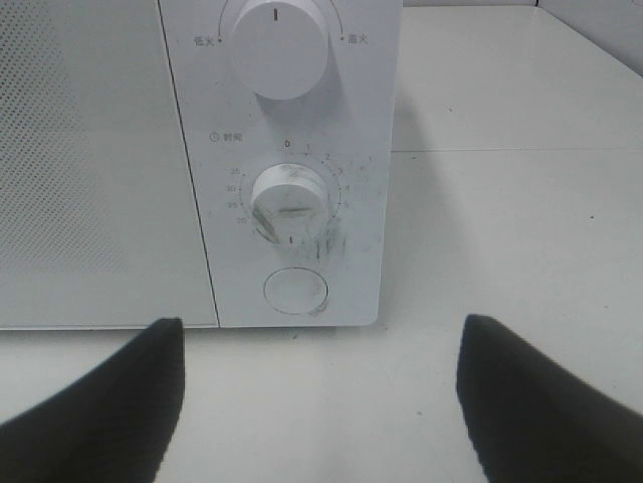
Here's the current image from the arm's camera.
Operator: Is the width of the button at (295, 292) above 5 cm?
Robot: No
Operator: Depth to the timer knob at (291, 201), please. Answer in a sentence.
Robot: That's 23 cm.
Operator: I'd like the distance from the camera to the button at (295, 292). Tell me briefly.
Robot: Maybe 28 cm.
